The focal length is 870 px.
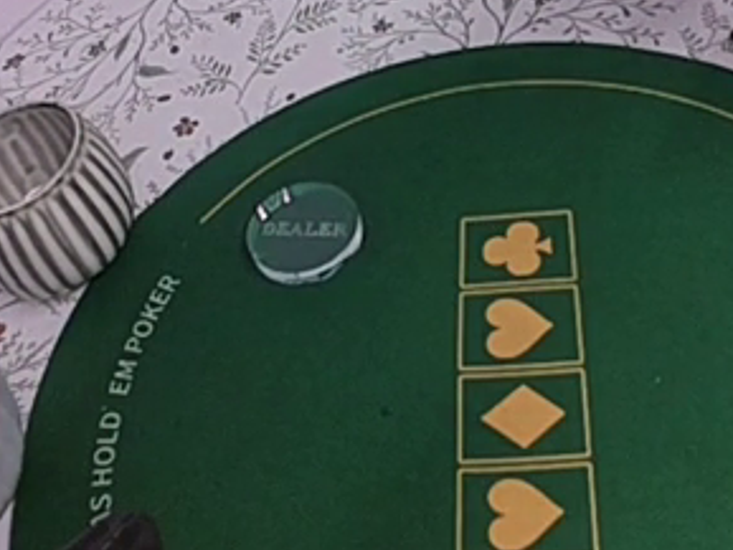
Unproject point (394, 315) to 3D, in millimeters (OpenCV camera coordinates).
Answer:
(13, 19, 411)

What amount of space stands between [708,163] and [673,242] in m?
0.056

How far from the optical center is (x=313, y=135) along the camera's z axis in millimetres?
495

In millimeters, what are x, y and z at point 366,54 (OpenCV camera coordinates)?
(-1, -137, 530)

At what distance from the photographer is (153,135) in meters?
0.529

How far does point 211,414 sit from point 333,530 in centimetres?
8.4

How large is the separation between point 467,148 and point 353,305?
0.112 meters

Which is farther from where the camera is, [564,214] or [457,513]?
[564,214]

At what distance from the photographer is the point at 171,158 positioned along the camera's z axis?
0.512m

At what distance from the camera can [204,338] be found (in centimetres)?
42.6

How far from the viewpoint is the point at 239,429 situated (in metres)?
0.393

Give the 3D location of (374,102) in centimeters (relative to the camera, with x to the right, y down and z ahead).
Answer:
(0.4, -10.1, 50.1)

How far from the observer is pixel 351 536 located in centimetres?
35.1

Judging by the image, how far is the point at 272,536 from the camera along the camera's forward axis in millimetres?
358

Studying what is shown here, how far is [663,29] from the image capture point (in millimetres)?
489

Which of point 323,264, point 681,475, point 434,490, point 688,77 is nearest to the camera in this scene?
point 681,475

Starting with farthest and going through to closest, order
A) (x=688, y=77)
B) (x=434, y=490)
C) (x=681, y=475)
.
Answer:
(x=688, y=77)
(x=434, y=490)
(x=681, y=475)

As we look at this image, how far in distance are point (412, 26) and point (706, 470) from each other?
33.7cm

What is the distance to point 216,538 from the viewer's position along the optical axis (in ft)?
1.190

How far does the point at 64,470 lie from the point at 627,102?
1.158 feet

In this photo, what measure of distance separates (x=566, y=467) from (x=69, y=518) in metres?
0.225

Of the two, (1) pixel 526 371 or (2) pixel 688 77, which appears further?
(2) pixel 688 77

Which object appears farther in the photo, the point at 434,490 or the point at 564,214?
the point at 564,214
